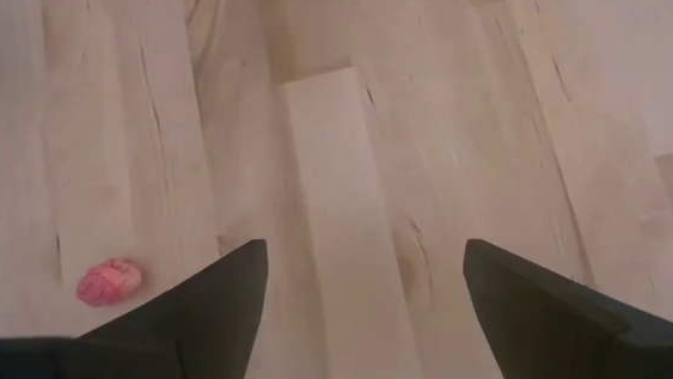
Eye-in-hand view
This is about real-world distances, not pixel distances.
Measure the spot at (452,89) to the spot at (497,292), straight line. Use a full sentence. From the spot at (452,89) to the spot at (497,292) it is 14.8 cm.
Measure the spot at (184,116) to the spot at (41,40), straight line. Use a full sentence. From the spot at (184,116) to the spot at (41,40) it is 11.5 cm.
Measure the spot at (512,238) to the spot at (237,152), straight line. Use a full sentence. From the spot at (512,238) to the spot at (237,152) it is 15.5 cm.
